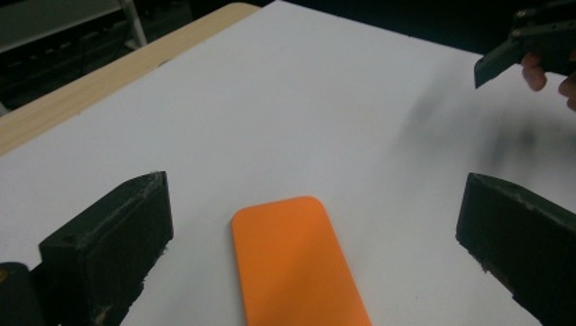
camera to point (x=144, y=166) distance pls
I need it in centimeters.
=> Approximately 27.4cm
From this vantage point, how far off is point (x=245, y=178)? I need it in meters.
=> Approximately 0.269m
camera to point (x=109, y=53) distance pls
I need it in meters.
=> Approximately 1.650m
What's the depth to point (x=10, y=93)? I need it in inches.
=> Approximately 54.7in
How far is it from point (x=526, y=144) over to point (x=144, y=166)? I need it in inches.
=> Approximately 15.4in
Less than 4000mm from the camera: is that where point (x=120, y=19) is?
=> Yes
